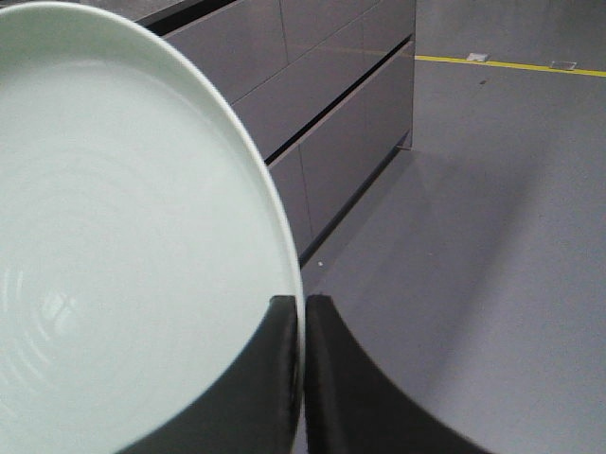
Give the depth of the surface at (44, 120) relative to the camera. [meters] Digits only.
0.16
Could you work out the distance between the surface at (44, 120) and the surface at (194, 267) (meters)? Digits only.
0.07
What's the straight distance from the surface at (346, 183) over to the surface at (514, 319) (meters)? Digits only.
0.67
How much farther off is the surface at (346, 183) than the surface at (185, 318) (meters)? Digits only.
1.48
